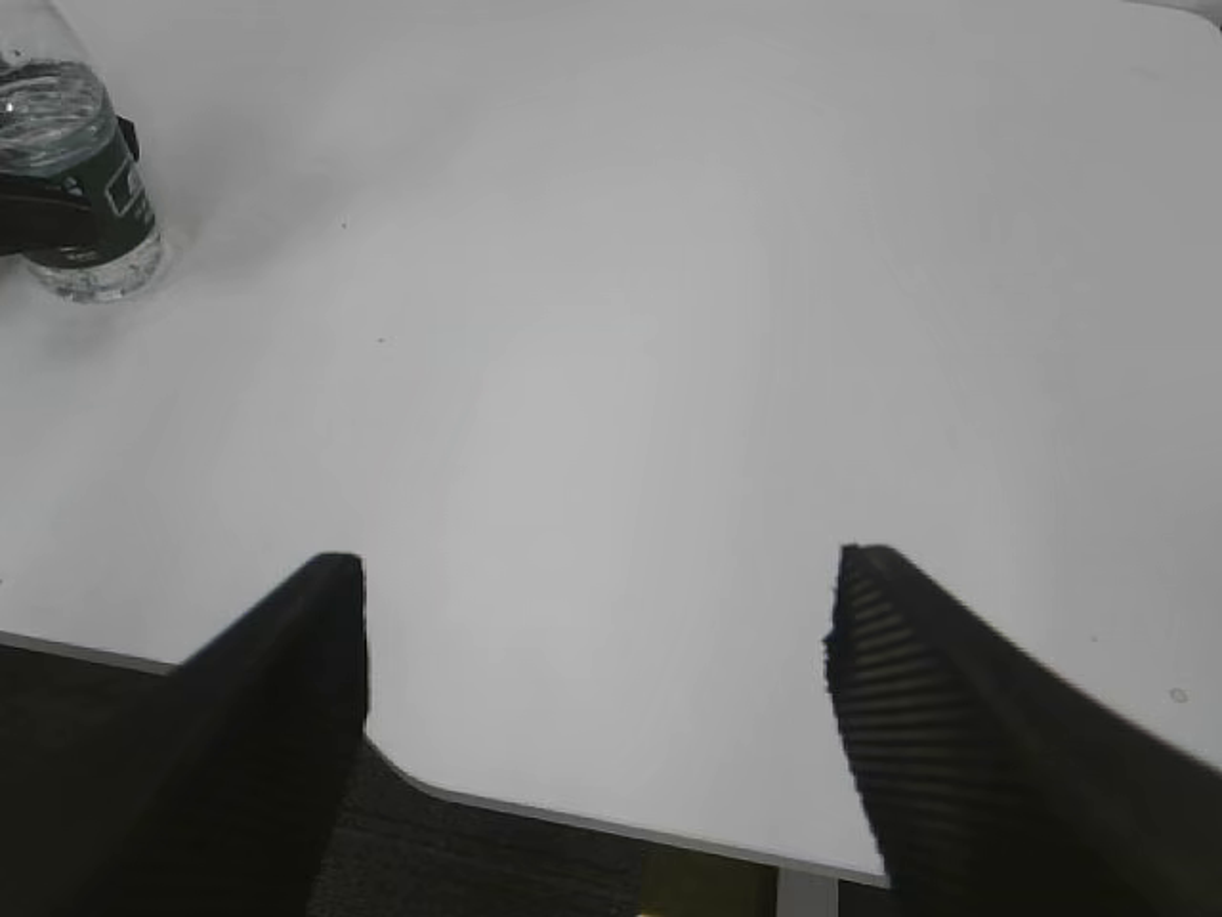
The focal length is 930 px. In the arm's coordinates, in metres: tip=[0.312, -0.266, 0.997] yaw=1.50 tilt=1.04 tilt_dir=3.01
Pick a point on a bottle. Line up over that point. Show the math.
Bottle: pixel (62, 138)
Going straight down, the gripper lands at: (521, 905)
Error right in the picture: about -0.198 m
Error up in the picture: about 0.269 m
Picture right, in the arm's axes = (cos(yaw), sin(yaw)) = (cos(1.50), sin(1.50)) = (0.071, 0.997)
Picture up, in the arm's axes = (-sin(yaw), cos(yaw)) = (-0.997, 0.071)
Move = error right * picture right + error up * picture up = -0.198 * (0.071, 0.997) + 0.269 * (-0.997, 0.071) = (-0.282, -0.178) m
Goal = tip + move = (0.312, -0.266) + (-0.282, -0.178) = (0.030, -0.444) m
Length of the move = sqrt((-0.282)^2 + (-0.178)^2) = 0.333 m
Lined up to begin with (within 0.02 m)? 0.333 >= 0.02, so no
